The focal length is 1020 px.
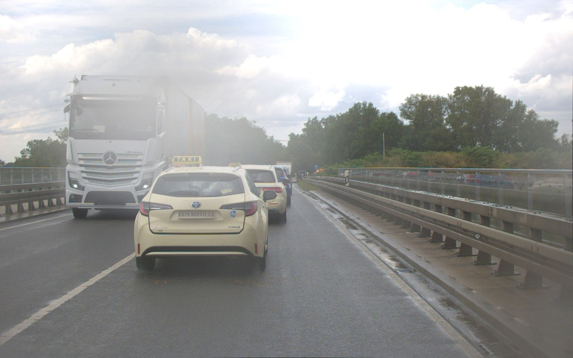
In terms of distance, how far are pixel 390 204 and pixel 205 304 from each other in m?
13.6

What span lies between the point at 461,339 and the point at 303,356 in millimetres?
1622

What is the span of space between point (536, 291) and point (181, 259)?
174 inches

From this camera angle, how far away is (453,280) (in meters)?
12.2

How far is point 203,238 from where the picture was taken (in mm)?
12813

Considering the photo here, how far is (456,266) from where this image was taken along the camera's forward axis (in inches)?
545

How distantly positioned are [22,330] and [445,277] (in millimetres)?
5667

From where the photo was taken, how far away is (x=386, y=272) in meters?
13.9

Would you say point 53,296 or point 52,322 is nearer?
point 52,322

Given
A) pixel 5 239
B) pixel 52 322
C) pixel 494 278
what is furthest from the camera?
pixel 5 239

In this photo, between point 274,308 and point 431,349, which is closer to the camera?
point 431,349

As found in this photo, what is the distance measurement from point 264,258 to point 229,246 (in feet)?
1.76

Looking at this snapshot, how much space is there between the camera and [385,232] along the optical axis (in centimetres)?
2038

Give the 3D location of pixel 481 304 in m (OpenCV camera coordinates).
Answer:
(1.96, 1.28, 10.19)

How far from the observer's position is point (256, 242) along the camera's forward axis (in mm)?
12928

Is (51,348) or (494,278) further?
(494,278)

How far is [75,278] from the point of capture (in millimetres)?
13011

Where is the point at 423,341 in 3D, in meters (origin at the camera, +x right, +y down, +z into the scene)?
(1.17, 1.39, 8.61)

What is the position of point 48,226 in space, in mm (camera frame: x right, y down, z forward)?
(-5466, 1176, 23687)

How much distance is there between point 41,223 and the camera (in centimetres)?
2505

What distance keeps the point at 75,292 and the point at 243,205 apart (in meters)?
2.47

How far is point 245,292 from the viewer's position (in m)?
11.7

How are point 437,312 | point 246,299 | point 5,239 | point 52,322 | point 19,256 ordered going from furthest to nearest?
point 5,239, point 19,256, point 246,299, point 437,312, point 52,322
